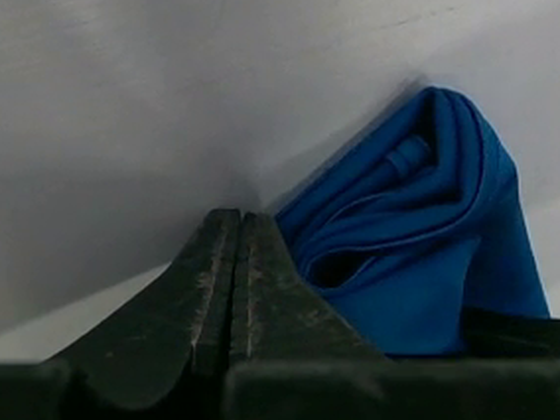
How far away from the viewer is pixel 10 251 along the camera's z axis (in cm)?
12.9

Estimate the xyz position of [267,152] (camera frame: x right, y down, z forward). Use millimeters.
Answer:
(-2, -11, 146)

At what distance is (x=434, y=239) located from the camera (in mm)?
151

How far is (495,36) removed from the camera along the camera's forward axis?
0.529 feet

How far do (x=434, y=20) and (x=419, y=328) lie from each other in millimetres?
60

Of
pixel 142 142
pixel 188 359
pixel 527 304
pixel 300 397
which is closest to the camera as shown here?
pixel 300 397

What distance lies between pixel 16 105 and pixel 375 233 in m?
0.072

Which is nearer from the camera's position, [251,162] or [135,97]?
[135,97]

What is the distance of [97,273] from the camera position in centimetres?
14.1

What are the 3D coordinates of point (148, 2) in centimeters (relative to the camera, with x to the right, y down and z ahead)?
(-2.0, -3.2, 11.6)

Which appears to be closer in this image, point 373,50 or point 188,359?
point 188,359

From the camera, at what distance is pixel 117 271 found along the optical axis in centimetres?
14.3

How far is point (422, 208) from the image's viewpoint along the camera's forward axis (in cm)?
15.4

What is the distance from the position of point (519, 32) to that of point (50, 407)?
0.492ft

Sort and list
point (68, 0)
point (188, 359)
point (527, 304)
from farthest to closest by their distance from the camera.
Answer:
1. point (527, 304)
2. point (68, 0)
3. point (188, 359)

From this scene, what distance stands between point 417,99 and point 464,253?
32 mm

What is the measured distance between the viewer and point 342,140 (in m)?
0.154

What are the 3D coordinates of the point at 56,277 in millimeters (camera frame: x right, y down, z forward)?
(-39, 12, 137)

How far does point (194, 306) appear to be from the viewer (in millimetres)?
96

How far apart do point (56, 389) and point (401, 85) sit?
0.415ft

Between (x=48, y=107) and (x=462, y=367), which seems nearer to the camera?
(x=462, y=367)

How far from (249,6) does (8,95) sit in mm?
41

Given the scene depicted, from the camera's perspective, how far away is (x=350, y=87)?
0.483 ft
